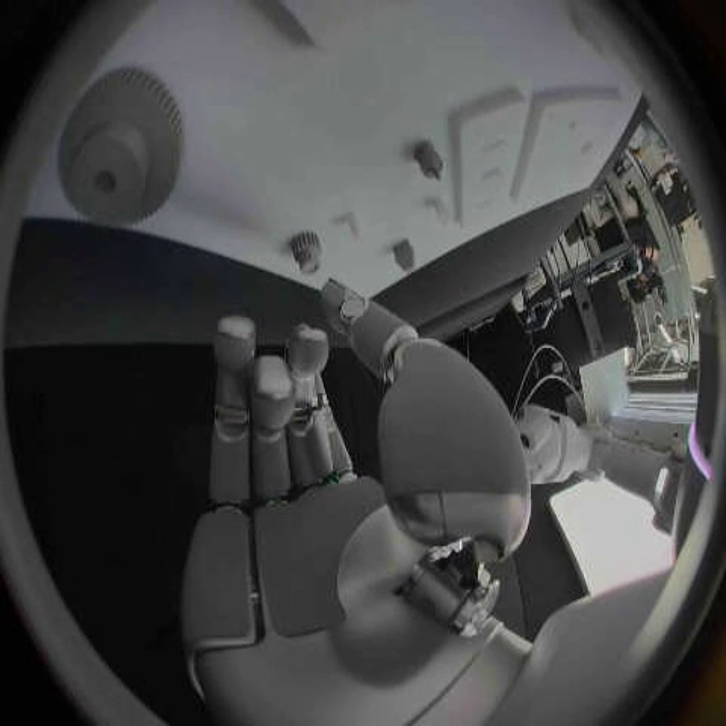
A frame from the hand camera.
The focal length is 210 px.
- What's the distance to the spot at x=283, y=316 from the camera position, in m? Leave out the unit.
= 0.252
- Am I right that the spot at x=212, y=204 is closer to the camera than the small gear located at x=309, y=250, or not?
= yes
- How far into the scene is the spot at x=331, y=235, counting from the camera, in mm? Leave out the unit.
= 148
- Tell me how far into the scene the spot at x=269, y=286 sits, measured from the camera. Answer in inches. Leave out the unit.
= 7.1
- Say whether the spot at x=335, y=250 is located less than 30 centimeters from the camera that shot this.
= yes
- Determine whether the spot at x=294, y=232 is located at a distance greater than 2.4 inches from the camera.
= yes
